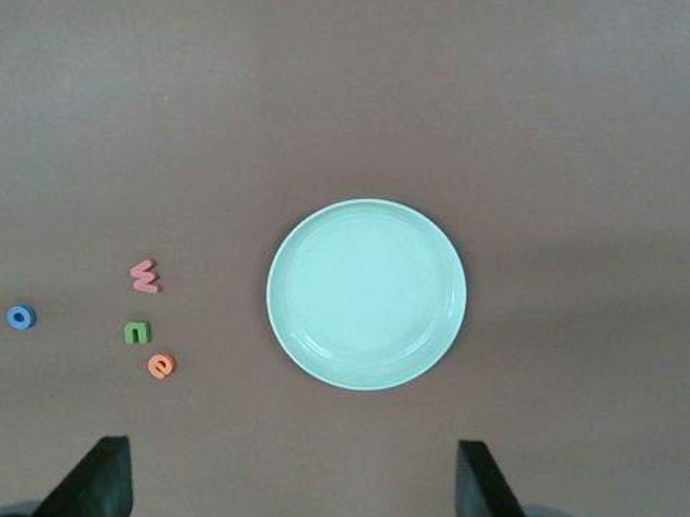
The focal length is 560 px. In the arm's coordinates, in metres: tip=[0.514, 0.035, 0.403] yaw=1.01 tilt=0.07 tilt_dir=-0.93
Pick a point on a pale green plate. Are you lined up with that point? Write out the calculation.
Pale green plate: at (365, 295)
Going straight down, the gripper lands at: (331, 237)
Error right in the picture ≈ 0.034 m
Error up in the picture ≈ -0.062 m
Picture right, in the arm's axes = (cos(yaw), sin(yaw)) = (cos(1.01), sin(1.01)) = (0.532, 0.847)
Picture up, in the arm's axes = (-sin(yaw), cos(yaw)) = (-0.847, 0.532)
Move = error right × picture right + error up × picture up = 0.034 × (0.532, 0.847) + (-0.062) × (-0.847, 0.532) = (0.071, -0.004) m
Target = tip + move = (0.514, 0.035) + (0.071, -0.004) = (0.585, 0.031) m
Distance to move = √(0.071² + (-0.004)²) = 0.071 m
Lined up (within 0.02 m)? 0.071 ≥ 0.02, so no
